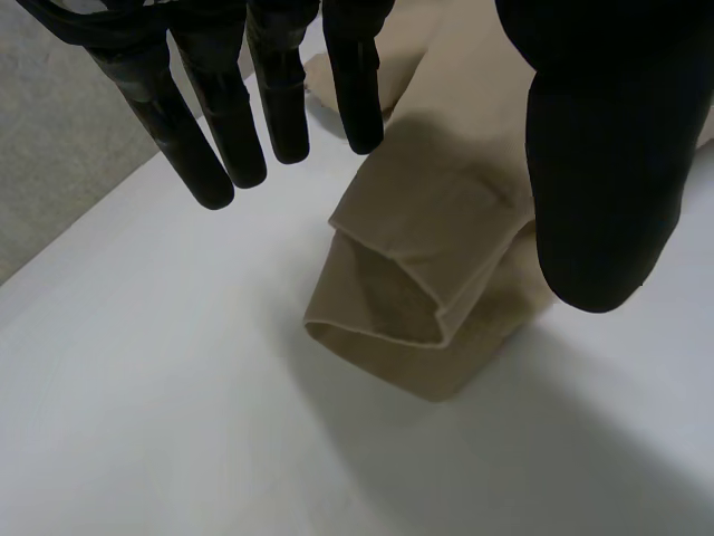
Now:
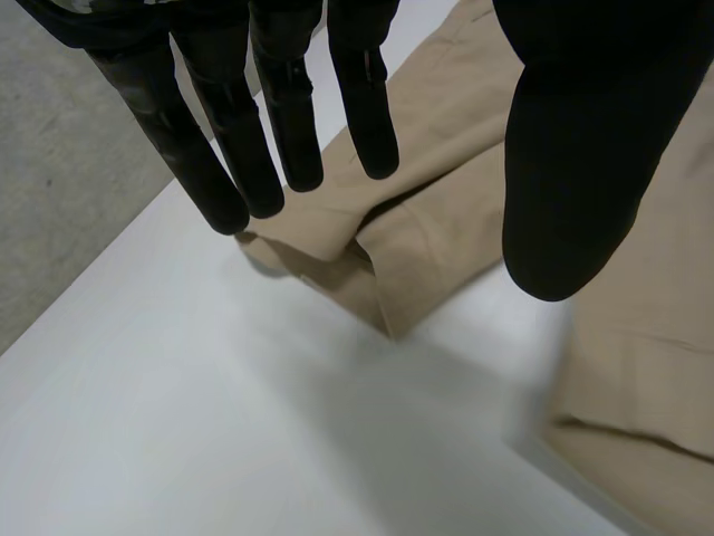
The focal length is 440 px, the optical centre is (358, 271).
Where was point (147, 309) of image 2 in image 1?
[184, 208]
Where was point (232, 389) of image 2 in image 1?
[245, 287]
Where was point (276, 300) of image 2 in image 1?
[304, 208]
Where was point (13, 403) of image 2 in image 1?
[59, 279]
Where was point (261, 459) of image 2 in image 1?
[258, 356]
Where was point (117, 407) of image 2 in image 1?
[141, 292]
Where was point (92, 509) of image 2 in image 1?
[102, 378]
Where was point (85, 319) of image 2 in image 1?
[129, 212]
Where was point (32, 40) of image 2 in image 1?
out of view
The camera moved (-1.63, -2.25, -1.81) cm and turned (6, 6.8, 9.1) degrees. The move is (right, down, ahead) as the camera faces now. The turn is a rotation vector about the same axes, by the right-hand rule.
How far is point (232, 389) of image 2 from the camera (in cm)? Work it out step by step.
Same point in image 1: (245, 287)
Lens distortion: small
Corrected for the turn = (245, 287) rotated by (-6, -6.8, -9.1) degrees = (194, 358)
Parallax in x = 194 - 232 = -38 px
Pixels from centre = 194 - 358 = -164 px
Depth = (focal length * move right - pixels from centre * move ahead) / parallax = (440 * (-1.63) - (-164) * (-1.81)) / (-38) = (-717.2 - 296.84) / (-38) = -1014.04 / (-38) = 26.7 cm
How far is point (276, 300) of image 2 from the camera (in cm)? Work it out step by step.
Same point in image 1: (304, 208)
Lens distortion: small
Corrected for the turn = (304, 208) rotated by (-6, -6.8, -9.1) degrees = (245, 267)
Parallax in y = 267 - 300 = -33 px
Pixels from centre = 267 - 271 = -4 px
Depth = (focal length * move down - pixels from centre * move ahead) / parallax = (440 * (-2.25) - (-4) * (-1.81)) / (-33) = (-990 - 7.24) / (-33) = -997.24 / (-33) = 30.2 cm
